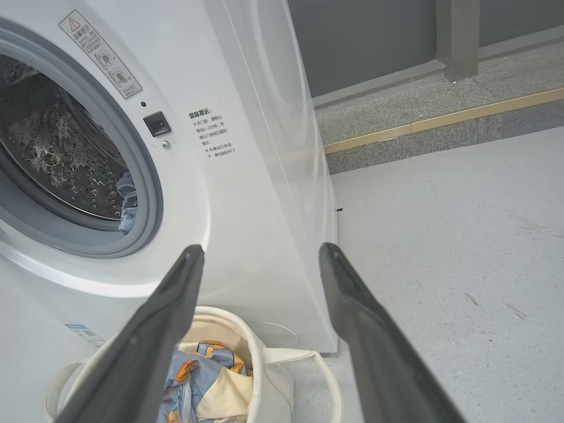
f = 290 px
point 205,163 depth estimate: 12 in
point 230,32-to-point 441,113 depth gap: 28 in
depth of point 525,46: 45 in
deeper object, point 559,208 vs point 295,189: point 559,208
